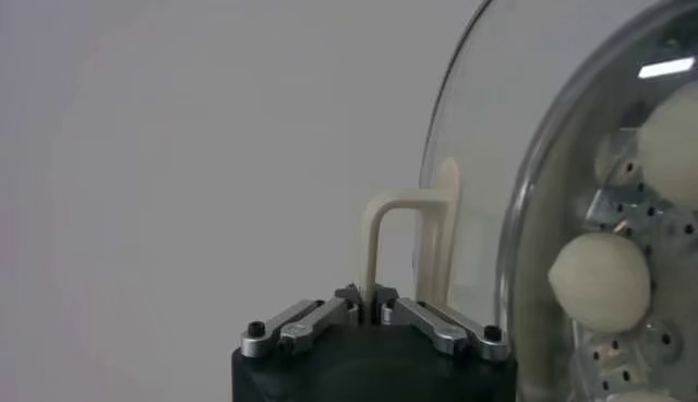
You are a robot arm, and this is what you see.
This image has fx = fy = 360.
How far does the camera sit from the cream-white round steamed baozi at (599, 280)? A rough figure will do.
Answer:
roughly 0.26 metres
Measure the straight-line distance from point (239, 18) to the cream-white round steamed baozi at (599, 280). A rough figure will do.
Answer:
roughly 0.51 metres
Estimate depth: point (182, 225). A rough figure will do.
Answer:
roughly 0.53 metres
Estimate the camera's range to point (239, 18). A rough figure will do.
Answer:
roughly 0.49 metres
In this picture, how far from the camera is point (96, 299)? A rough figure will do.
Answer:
roughly 0.54 metres
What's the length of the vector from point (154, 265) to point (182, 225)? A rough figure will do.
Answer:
roughly 0.08 metres
